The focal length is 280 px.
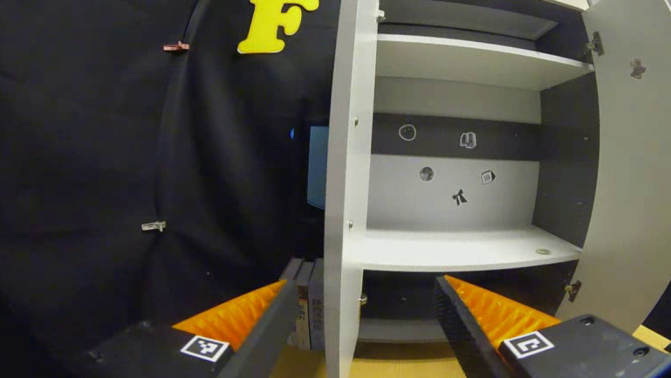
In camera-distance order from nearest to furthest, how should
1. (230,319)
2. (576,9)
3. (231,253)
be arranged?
(230,319) < (576,9) < (231,253)

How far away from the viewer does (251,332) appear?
9.5 cm

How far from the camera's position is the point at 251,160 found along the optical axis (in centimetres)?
90.7

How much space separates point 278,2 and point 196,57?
1.255 feet

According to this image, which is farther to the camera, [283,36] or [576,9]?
[283,36]

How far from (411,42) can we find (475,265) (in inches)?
11.68

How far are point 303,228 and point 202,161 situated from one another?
1.442ft

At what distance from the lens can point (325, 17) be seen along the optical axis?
2.700 feet

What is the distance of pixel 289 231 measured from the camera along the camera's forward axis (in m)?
0.97

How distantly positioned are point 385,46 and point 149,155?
84.3 cm

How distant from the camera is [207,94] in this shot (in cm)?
83.6

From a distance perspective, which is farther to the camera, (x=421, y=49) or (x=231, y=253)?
(x=231, y=253)

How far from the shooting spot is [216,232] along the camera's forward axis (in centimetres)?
95.7

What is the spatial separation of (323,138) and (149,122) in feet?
1.96

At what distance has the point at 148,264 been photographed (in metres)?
0.80

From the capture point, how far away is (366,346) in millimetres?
338

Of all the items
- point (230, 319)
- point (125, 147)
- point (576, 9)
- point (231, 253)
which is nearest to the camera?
point (230, 319)

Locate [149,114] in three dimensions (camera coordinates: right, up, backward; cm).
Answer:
(-61.7, 24.5, -73.8)

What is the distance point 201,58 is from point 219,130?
311mm

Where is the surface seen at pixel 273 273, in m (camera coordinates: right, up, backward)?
(-0.237, -0.368, -1.001)

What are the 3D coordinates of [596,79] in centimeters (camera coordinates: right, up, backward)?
(33.1, 14.5, -21.0)

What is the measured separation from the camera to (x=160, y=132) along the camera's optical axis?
2.639 feet
